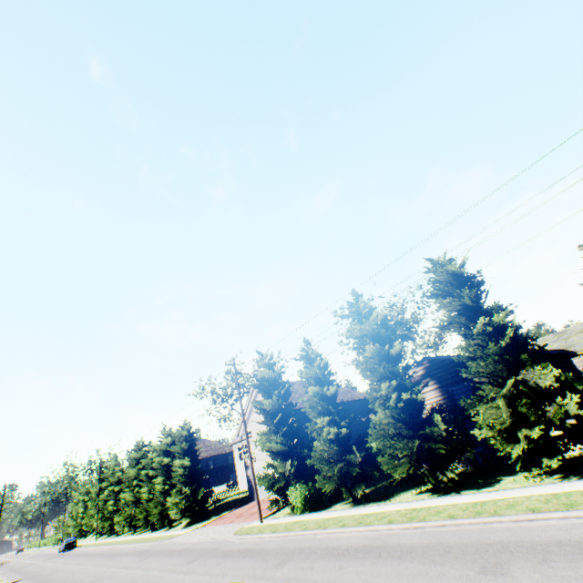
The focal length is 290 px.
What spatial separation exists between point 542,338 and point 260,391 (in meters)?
26.0

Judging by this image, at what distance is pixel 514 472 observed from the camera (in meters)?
14.0

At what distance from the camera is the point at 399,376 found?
1673 cm

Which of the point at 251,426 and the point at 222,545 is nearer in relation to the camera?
the point at 222,545

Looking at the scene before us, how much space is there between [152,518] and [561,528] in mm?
41974

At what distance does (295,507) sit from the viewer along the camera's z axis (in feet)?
63.7

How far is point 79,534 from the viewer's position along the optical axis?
60.8 metres

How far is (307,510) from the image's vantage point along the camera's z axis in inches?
747

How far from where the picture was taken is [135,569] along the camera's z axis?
1814 centimetres

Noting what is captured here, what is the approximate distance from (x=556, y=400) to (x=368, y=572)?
945 cm

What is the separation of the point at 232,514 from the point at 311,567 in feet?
75.5

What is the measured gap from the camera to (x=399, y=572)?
25.9ft

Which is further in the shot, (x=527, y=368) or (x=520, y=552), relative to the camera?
(x=527, y=368)

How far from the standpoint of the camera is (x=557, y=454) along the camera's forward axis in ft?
35.9

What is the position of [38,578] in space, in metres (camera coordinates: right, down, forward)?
(-23.05, 26.20, 26.58)

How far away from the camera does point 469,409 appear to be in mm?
13852

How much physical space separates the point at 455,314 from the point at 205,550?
19809 mm

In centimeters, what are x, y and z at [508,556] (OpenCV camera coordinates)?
(528, 643, 708)

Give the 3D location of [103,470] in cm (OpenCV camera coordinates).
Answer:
(-3775, 3592, 5850)

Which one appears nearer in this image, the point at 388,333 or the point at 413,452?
the point at 413,452

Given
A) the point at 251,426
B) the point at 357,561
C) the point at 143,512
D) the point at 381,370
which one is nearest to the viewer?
the point at 357,561

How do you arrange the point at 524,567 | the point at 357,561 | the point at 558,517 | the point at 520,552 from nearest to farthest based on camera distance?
the point at 524,567 → the point at 520,552 → the point at 558,517 → the point at 357,561

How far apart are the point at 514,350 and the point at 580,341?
1441cm
